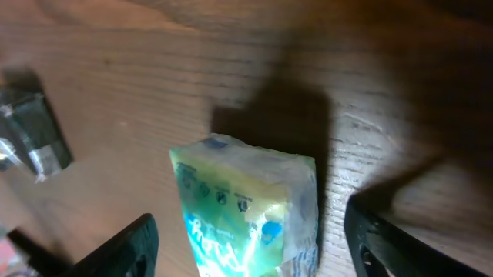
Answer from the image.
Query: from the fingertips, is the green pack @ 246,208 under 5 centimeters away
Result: yes
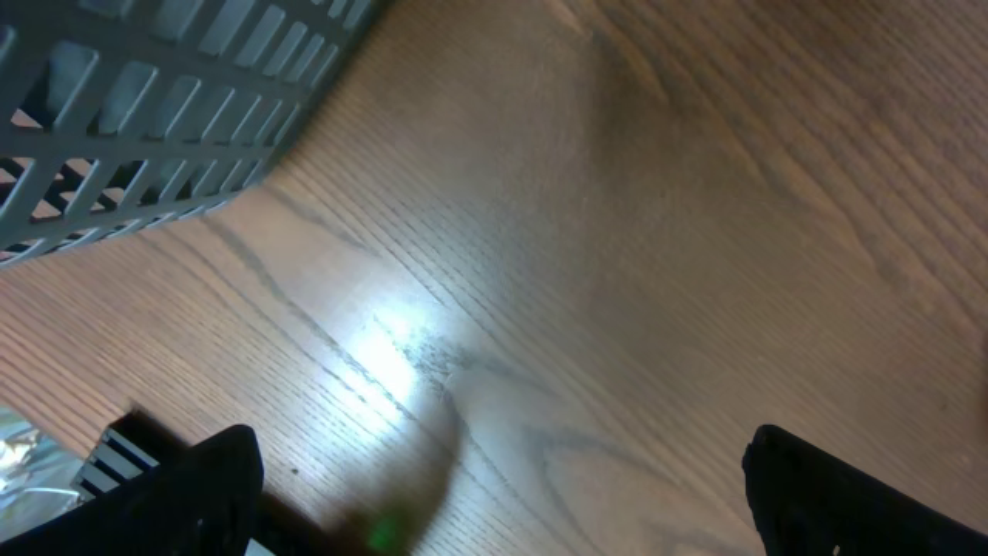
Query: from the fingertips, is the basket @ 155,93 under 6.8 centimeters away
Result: no
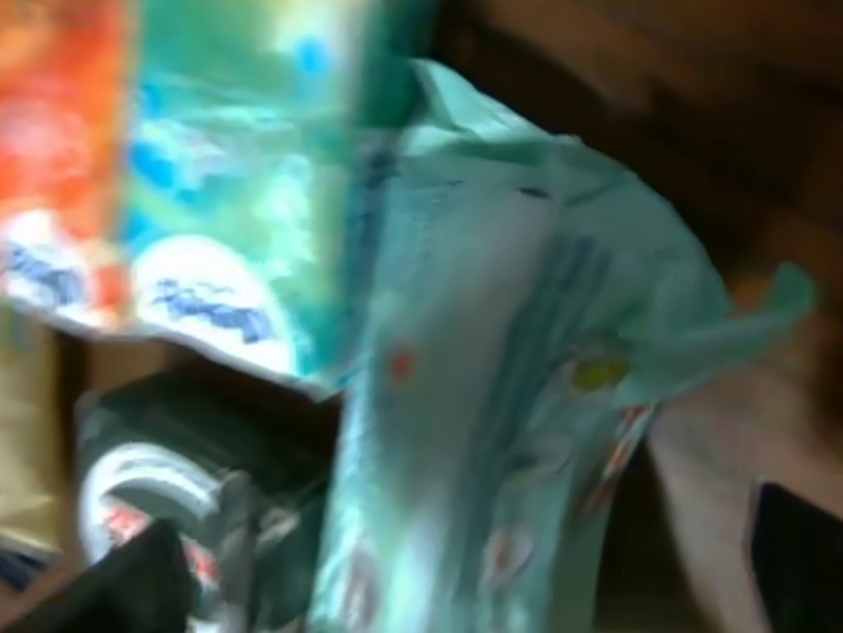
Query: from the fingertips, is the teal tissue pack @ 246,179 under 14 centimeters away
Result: yes
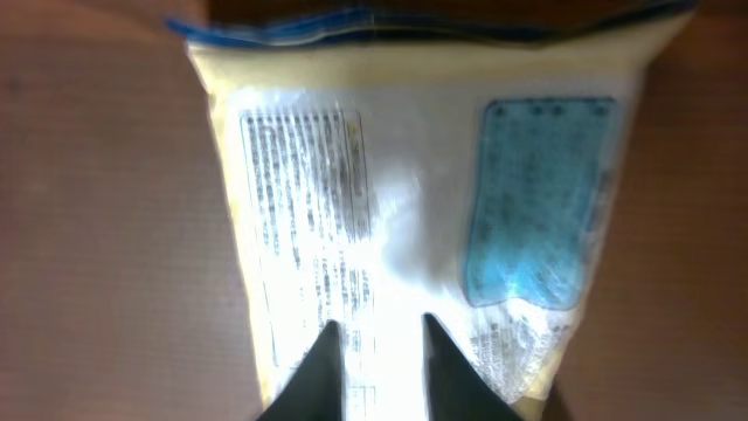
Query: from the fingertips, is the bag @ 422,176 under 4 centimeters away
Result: no
